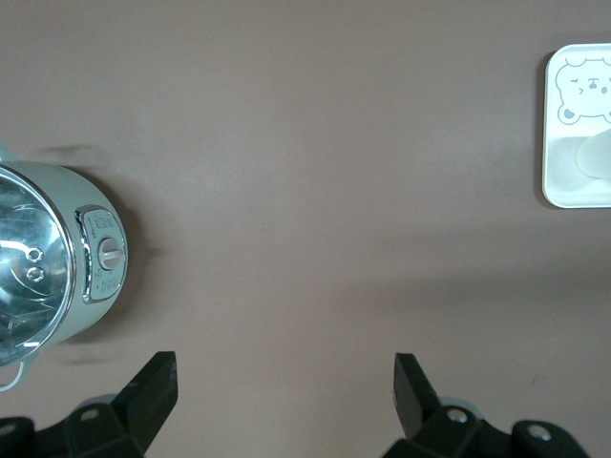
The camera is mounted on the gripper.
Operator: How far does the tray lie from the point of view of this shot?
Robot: The depth is 518 mm.
